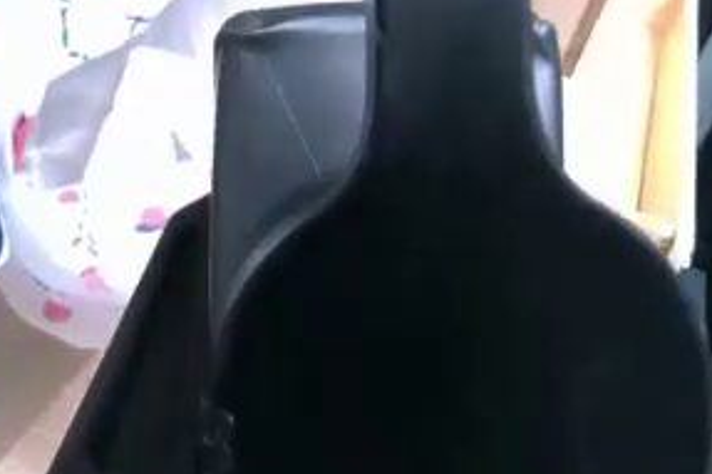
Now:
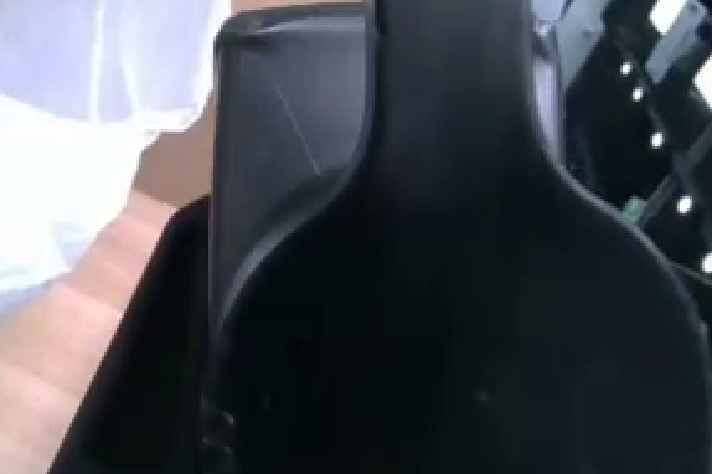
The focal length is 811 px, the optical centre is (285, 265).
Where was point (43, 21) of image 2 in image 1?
[263, 5]
